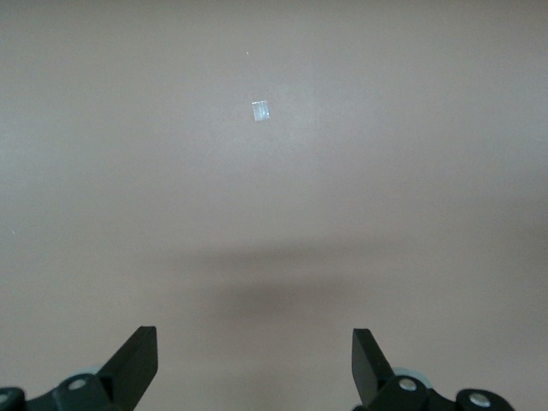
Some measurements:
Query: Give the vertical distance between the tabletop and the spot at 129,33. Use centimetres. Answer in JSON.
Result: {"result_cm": 0.0}
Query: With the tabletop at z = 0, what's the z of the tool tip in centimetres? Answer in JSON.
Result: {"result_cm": 39.9}
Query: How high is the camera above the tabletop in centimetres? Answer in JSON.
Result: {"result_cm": 55.5}
